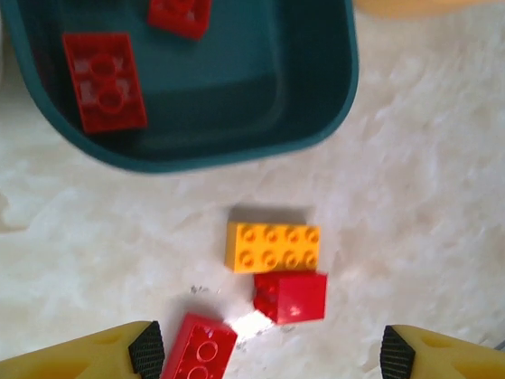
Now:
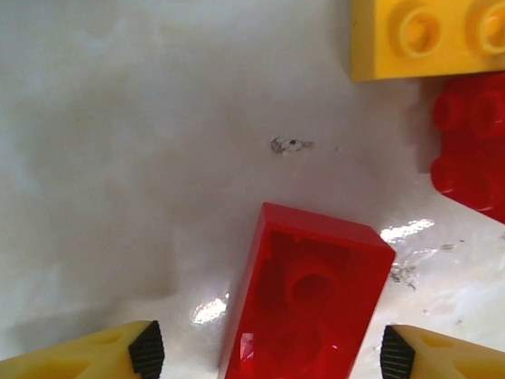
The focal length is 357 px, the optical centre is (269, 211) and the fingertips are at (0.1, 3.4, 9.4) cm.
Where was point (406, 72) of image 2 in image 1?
[244, 271]
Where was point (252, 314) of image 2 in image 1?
[183, 360]
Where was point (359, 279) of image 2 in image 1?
[224, 345]
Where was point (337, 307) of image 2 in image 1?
[215, 357]
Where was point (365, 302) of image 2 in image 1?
[225, 357]
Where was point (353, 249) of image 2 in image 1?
[222, 334]
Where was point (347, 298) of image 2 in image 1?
[219, 354]
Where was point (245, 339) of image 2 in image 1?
[178, 372]
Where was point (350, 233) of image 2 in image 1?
[222, 327]
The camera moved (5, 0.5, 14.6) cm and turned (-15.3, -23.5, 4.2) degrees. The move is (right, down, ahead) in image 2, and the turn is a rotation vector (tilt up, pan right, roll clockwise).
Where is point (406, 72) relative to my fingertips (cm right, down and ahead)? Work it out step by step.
In image 1: (244, 271)
Lens distortion: small
Corrected for the turn = (244, 271) rotated by (15.3, 23.5, -4.2) degrees = (397, 170)
Shift in y = 170 - 72 = 98 px
Pixels from centre = 170 - 211 = -41 px
Depth = (focal length * move down - pixels from centre * move ahead) / shift = (357 * 0.5 - (-41) * 14.6) / 98 = (178.5 - (-598.6)) / 98 = 777.1 / 98 = 7.9 cm
Right of the camera = (x - centre x) * depth / focal length = (406 - 269) * 7.9 / 357 = 3.0 cm
Down from the camera = (y - centre y) * depth / focal length = (72 - 211) * 7.9 / 357 = -3.1 cm
Offset = (right, down, depth) - fingertips = (3.0, -3.1, 7.9) - (0.1, 3.4, 9.4) = (2.9, -6.5, -1.5) cm
Between the fingers? no
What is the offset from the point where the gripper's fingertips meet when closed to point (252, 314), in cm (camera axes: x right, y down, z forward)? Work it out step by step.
In image 1: (183, 360)
Lens distortion: small
Corrected for the turn = (183, 360) rotated by (15.3, 23.5, -4.2) degrees = (340, 256)
Shift in x = 340 - 252 = 88 px
Pixels from centre = 340 - 269 = 71 px
Depth = (focal length * move right - pixels from centre * move ahead) / shift = (357 * 5 - 71 * 14.6) / 88 = (1785 - 1036.6) / 88 = 748.4 / 88 = 8.5 cm
Right of the camera = (x - centre x) * depth / focal length = (252 - 269) * 8.5 / 357 = -0.4 cm
Down from the camera = (y - centre y) * depth / focal length = (314 - 211) * 8.5 / 357 = 2.5 cm
Offset = (right, down, depth) - fingertips = (-0.4, 2.5, 8.5) - (0.1, 3.4, 9.4) = (-0.5, -0.9, -0.9) cm
Between the fingers? maybe
